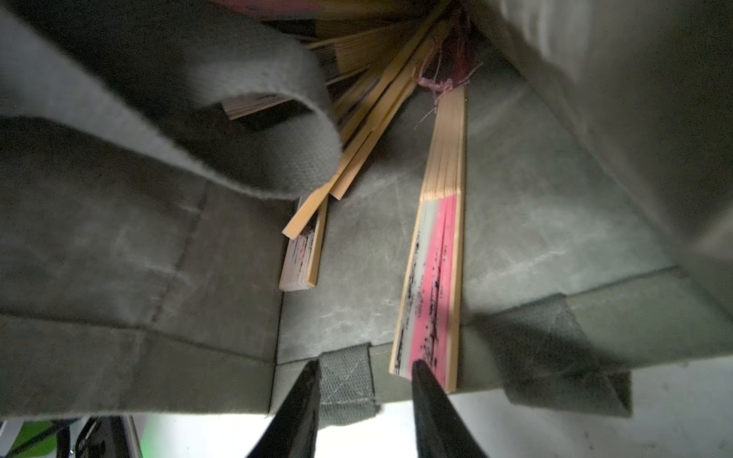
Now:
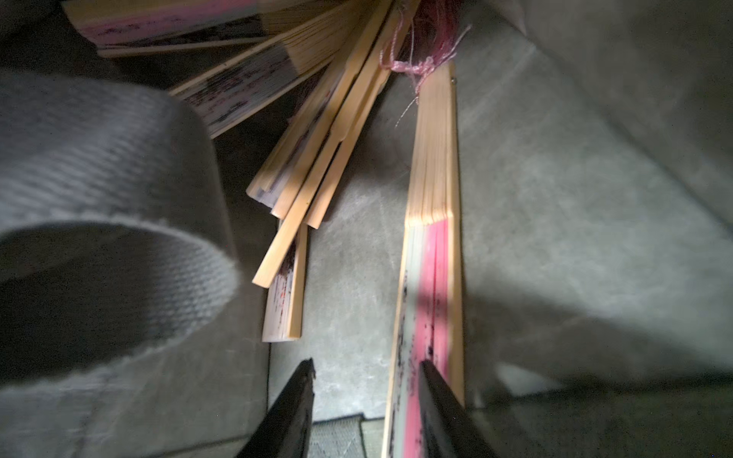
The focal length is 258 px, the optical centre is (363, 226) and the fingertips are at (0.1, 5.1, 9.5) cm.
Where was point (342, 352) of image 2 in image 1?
[354, 297]
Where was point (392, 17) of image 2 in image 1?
[424, 44]
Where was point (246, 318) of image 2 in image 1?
[268, 264]
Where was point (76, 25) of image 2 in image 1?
out of view
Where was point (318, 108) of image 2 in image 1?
[353, 102]
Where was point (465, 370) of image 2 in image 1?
[462, 299]
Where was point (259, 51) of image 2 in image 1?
[314, 48]
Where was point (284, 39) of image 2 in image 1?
[336, 43]
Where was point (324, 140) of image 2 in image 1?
[359, 126]
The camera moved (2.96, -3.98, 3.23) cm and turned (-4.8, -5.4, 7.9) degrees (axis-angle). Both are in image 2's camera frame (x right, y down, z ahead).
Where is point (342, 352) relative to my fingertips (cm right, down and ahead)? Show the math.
In image 1: (354, 297)
Lens distortion: small
Without the rotation = (354, 297) rotated by (4.8, 5.4, -7.9) degrees = (386, 273)
Parallax in y = 273 - 352 = -79 px
Pixels from centre = 273 - 226 = 47 px
Depth = (focal length * move down - pixels from centre * move ahead) / parallax = (258 * (-3.98) - 47 * 3.23) / (-79) = (-1026.84 - 151.81) / (-79) = -1178.65 / (-79) = 14.9 cm
Right of the camera ≈ -1.3 cm
Down from the camera ≈ 6.8 cm
From the fingertips = (right, down, depth) - fingertips = (-1.3, 6.8, 14.9) - (0.1, 5.1, 9.5) = (-1.4, 1.7, 5.4) cm
Between the fingers? no
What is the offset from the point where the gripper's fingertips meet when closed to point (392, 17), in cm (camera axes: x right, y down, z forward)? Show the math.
In image 1: (424, 44)
Lens distortion: small, but non-square pixels can throw off triangulation
Estimated depth ≈ 17.4 cm
Right of the camera ≈ 1.9 cm
Down from the camera ≈ -13.2 cm
From the fingertips = (right, down, depth) - fingertips = (1.9, -13.2, 17.4) - (0.1, 5.1, 9.5) = (1.8, -18.3, 7.9) cm
Between the fingers? no
